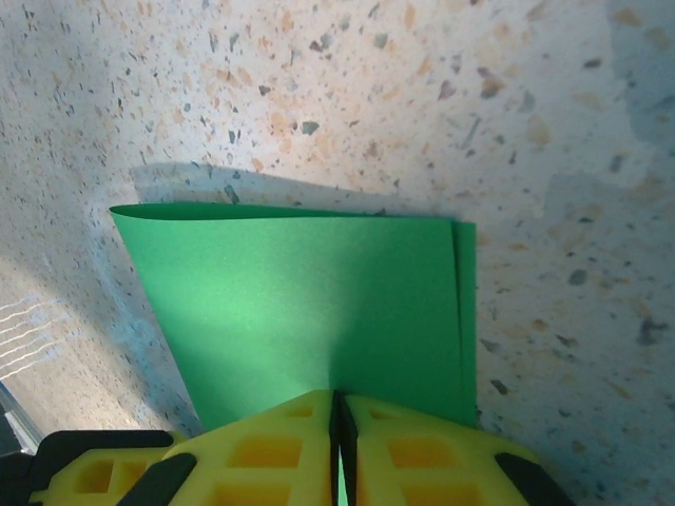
Range to the surface at 366,361?
Answer: About 81 millimetres from the camera.
Which has more distance from the camera: the surface at 353,217 or the surface at 122,410?
Answer: The more distant is the surface at 122,410.
Estimate how far from the lens the surface at 65,140 is.
Answer: 135 millimetres.
What's the extra depth of the surface at 113,412 beyond the surface at 388,257?
Answer: It's 160 millimetres farther away.
Guess how far the surface at 129,71 is from the lens.
Answer: Roughly 98 millimetres.
